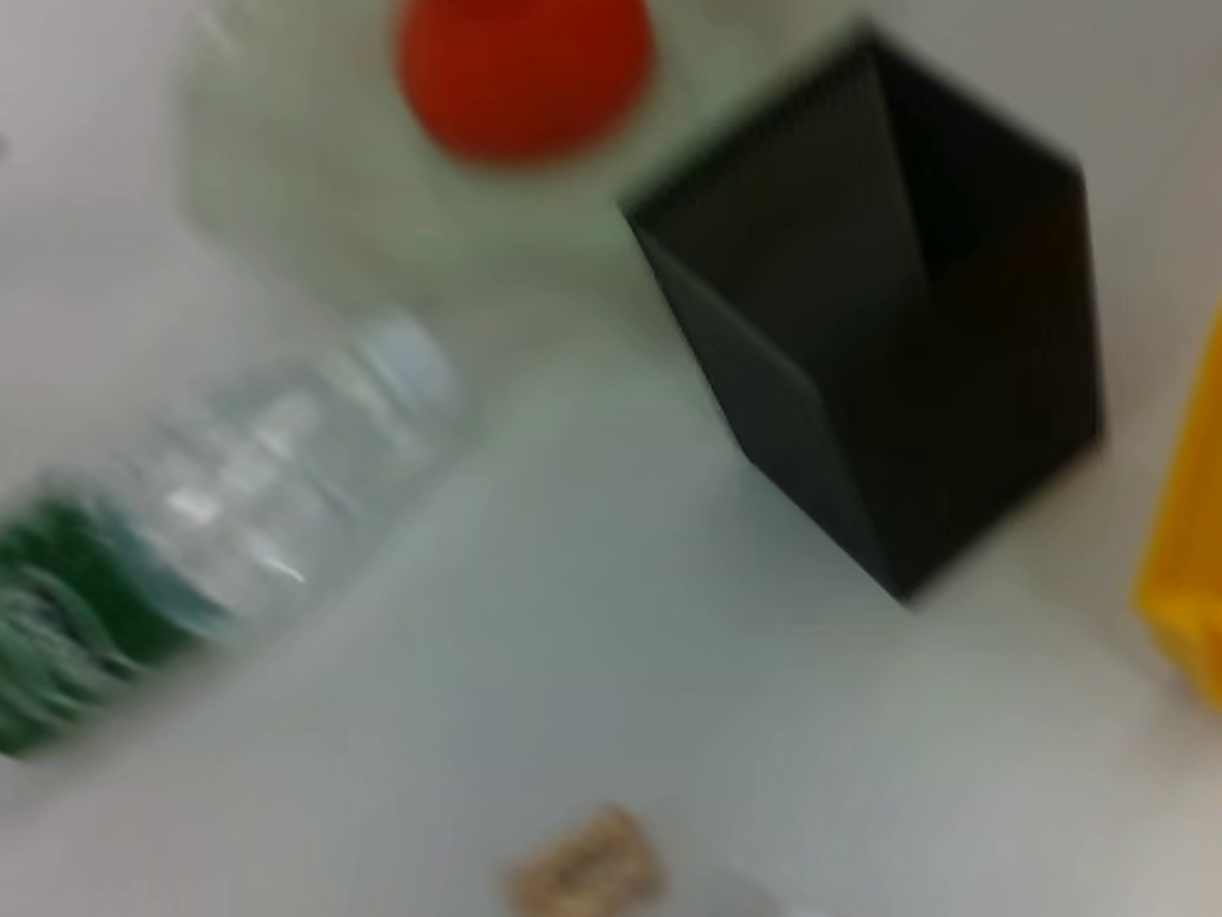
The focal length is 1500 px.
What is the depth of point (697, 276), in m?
0.308
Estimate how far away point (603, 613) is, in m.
0.391
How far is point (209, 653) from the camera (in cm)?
41.1
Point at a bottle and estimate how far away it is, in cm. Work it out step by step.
Position in the image: (211, 526)
Opposite edges: (149, 429), (258, 626)
Size in the image = sqrt((258 - 149)**2 + (626 - 429)**2) = 225 px
Physical size ~ 6.1 cm
Distance = focal length * physical size / size in the image = 1500 * 6.1 / 225 = 40.7 cm
